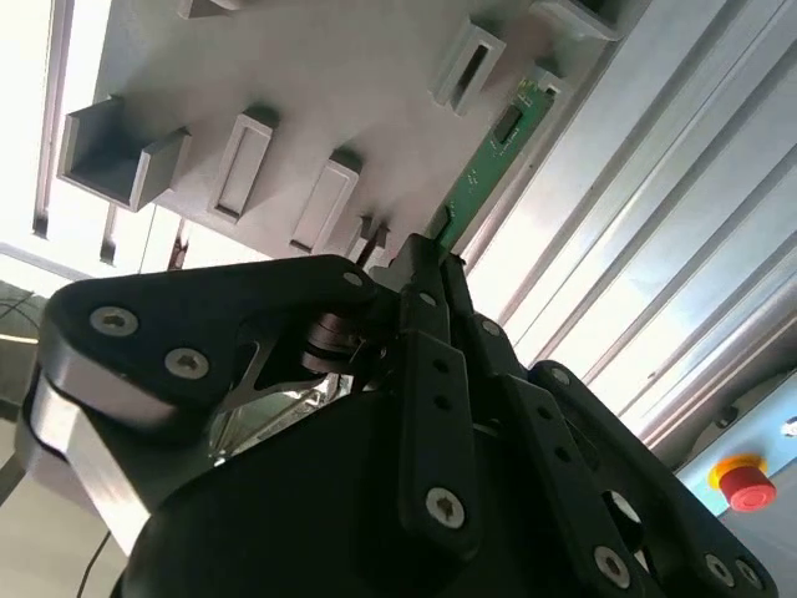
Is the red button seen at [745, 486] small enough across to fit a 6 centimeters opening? Yes
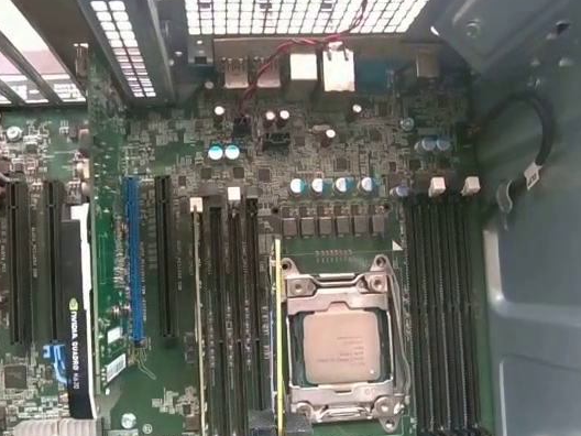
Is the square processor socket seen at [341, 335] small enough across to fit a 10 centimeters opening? Yes
